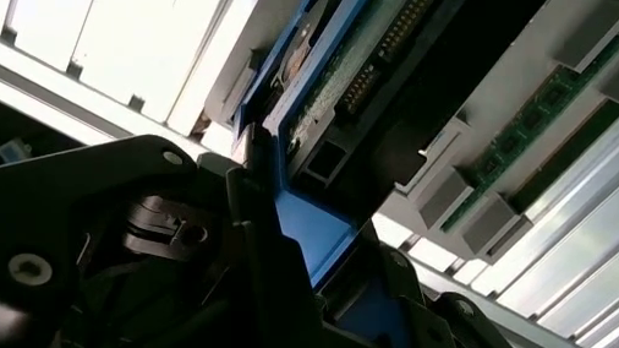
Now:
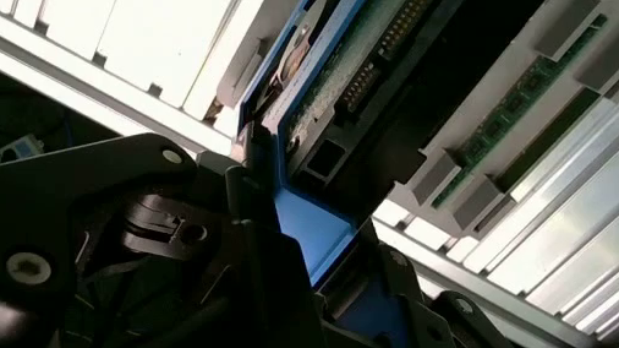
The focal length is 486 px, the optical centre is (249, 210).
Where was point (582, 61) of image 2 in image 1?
[608, 71]
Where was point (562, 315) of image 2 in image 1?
[575, 338]
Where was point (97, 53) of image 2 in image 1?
[71, 63]
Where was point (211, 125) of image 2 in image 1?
[198, 141]
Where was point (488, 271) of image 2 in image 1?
[498, 293]
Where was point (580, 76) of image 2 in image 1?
[604, 87]
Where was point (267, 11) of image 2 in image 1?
[259, 19]
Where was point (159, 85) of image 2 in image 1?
[141, 97]
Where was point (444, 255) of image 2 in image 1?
[451, 277]
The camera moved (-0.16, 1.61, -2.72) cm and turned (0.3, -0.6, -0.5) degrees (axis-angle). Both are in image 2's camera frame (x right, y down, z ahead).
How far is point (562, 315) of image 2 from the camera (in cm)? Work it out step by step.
Same point in image 1: (575, 338)
Lens distortion: small
Without the rotation = (575, 338) rotated by (-0.3, 0.6, 0.5) degrees = (582, 345)
Disparity in y = 345 - 315 = 30 px
Pixels from centre = 345 - 210 = 135 px
Depth = (focal length * move down - pixels from centre * move ahead) / disparity = (486 * 1.61 - 135 * (-2.72)) / 30 = (782.46 - (-367.2)) / 30 = 1149.66 / 30 = 38.3 cm
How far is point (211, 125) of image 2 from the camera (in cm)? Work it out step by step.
Same point in image 1: (198, 141)
Lens distortion: small
Without the rotation = (198, 141) rotated by (-0.3, 0.6, 0.5) degrees = (204, 143)
Disparity in y = 143 - 125 = 18 px
Pixels from centre = 143 - 210 = -67 px
Depth = (focal length * move down - pixels from centre * move ahead) / disparity = (486 * 1.61 - (-67) * (-2.72)) / 18 = (782.46 - 182.24) / 18 = 600.22 / 18 = 33.3 cm
